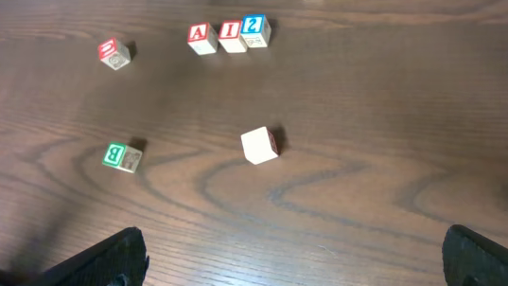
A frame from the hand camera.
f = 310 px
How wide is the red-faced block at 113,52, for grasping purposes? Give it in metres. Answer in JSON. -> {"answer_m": 0.041}
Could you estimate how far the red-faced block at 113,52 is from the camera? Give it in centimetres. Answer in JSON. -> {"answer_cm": 45.3}
